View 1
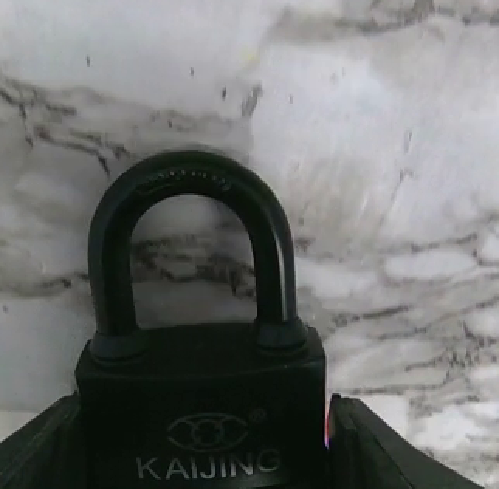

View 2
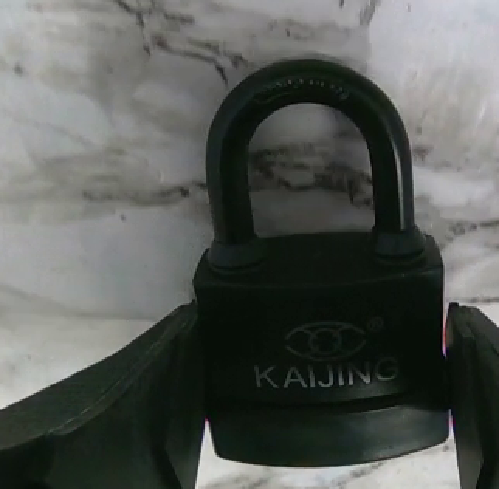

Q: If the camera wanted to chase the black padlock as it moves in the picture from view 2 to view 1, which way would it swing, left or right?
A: left
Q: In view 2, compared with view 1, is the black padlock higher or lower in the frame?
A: higher
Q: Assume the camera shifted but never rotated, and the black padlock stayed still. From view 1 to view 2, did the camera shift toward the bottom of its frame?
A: yes
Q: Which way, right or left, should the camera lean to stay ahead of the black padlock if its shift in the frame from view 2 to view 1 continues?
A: left
